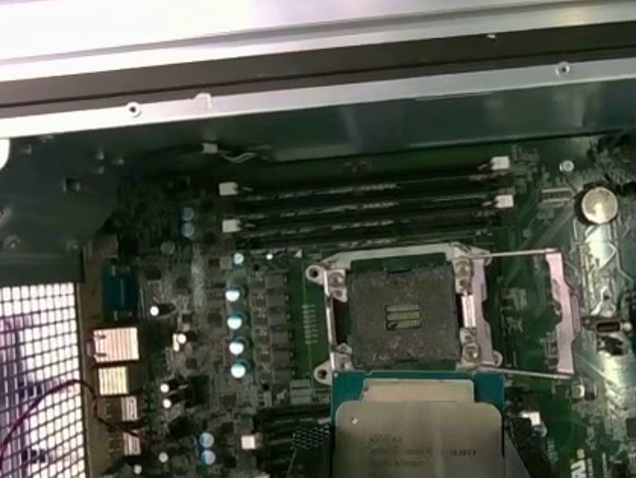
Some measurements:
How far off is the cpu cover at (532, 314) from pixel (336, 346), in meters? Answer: approximately 0.109 meters
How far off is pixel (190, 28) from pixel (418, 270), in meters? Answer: approximately 0.198 meters
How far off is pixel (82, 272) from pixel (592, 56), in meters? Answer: approximately 0.262 meters
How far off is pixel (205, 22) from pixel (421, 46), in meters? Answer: approximately 0.216 meters
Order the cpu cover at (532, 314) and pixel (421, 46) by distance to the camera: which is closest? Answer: pixel (421, 46)
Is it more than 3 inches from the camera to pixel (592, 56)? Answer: yes
